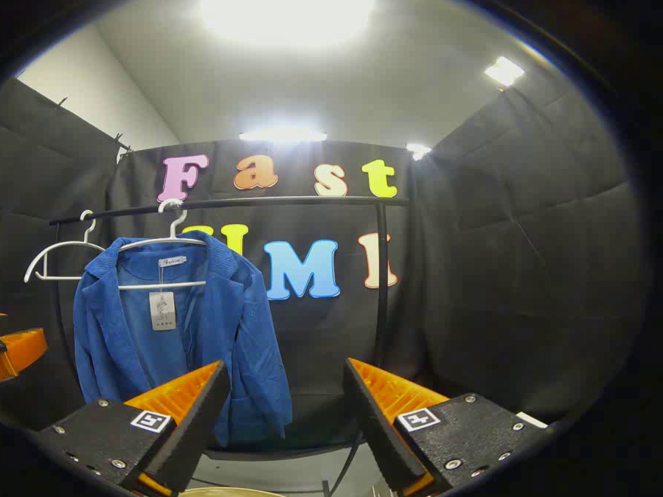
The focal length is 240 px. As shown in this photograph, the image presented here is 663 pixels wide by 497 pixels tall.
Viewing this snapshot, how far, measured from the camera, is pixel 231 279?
0.45 metres

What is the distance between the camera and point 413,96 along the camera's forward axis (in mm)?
1974

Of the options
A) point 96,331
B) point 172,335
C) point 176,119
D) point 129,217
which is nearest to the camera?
point 96,331

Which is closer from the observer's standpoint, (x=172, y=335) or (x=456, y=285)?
(x=172, y=335)

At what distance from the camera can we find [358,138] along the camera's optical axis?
9.043 feet

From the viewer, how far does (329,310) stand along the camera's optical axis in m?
1.02

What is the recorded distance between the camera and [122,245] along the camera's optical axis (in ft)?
0.97

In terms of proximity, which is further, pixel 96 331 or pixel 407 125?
pixel 407 125

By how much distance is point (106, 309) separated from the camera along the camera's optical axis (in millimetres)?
245

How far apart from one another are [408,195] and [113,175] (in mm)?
1681

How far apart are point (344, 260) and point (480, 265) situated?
2.042 ft

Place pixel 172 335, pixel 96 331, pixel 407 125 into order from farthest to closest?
pixel 407 125 > pixel 172 335 > pixel 96 331

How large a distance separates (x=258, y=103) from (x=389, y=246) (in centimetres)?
223.3

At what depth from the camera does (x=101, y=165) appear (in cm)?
72.0

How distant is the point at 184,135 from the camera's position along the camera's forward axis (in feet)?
7.27

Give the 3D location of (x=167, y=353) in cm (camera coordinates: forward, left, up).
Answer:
(33.6, 31.1, -23.8)

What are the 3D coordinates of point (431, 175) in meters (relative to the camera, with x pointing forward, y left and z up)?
(1.129, -0.548, 0.434)

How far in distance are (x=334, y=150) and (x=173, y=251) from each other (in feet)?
3.81

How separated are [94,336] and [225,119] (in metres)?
2.81

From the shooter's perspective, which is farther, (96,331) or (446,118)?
(446,118)

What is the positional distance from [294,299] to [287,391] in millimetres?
503

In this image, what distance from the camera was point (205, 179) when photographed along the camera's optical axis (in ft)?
3.38

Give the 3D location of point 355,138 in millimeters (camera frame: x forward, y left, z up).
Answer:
(2750, -368, 1610)
